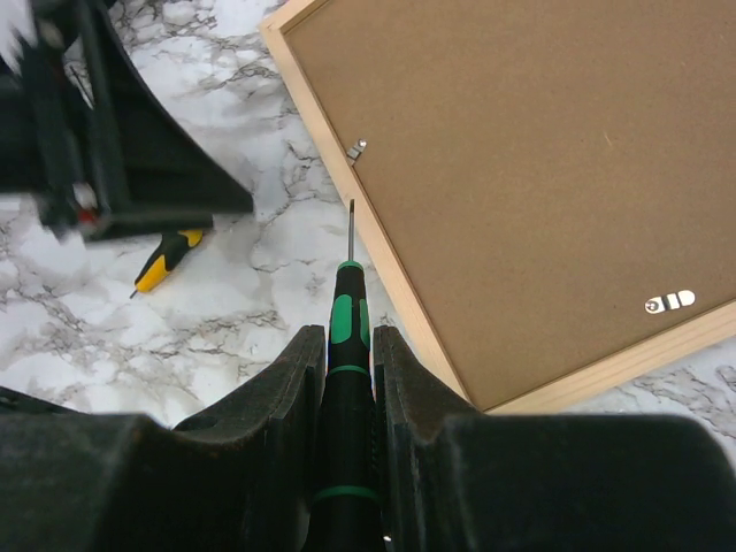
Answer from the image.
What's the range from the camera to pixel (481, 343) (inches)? about 10.7 inches
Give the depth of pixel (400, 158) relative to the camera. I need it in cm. about 30.0 centimetres
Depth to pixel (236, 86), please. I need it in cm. about 36.9 centimetres
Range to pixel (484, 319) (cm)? about 27.1 centimetres
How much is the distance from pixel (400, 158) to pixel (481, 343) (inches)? about 5.2 inches
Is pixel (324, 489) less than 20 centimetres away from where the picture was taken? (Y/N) Y
